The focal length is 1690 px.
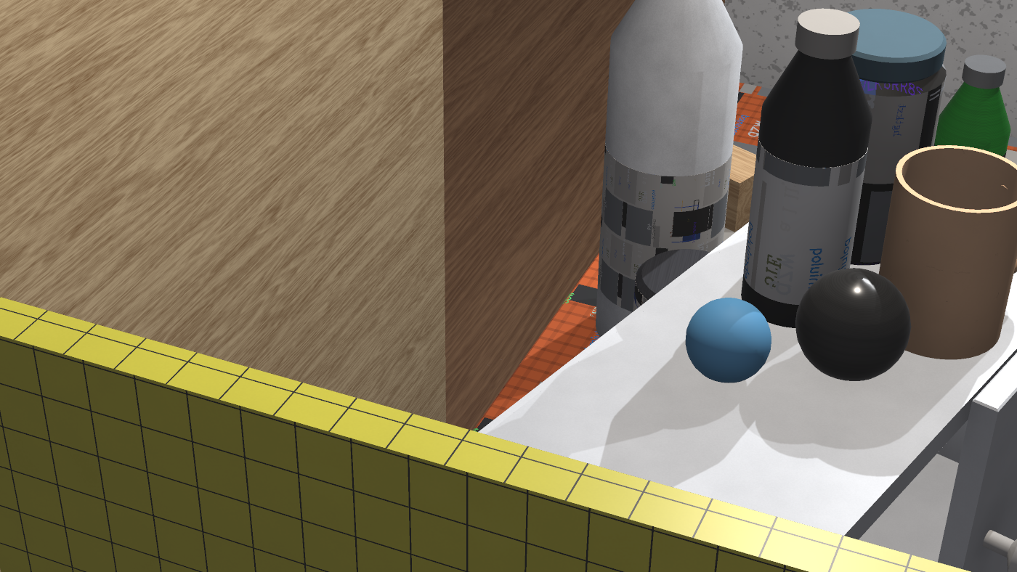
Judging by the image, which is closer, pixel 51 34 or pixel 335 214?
pixel 51 34

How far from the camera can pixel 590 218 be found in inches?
118.65

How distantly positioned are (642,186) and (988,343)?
32.7 centimetres

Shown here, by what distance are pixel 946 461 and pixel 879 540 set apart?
9.6cm

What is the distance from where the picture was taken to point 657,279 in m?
1.111

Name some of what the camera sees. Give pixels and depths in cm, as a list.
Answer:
- bottle [807, 168]: 83.9 cm

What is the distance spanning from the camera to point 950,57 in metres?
1.517

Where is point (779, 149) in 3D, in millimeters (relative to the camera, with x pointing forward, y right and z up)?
(842, 135, 68)

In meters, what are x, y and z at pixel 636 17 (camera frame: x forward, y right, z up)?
(1.103, 0.084, 0.176)

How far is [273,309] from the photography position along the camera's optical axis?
4.910 feet

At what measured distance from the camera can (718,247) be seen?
3.140 ft

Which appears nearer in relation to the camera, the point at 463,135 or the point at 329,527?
the point at 329,527

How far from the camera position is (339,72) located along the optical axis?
4.950 ft

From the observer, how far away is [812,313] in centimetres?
83.2

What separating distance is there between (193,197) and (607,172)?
350 mm

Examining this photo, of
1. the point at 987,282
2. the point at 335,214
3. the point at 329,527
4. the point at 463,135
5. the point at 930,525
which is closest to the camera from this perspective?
the point at 329,527

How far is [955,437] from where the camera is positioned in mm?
1100

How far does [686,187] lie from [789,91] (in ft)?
1.011
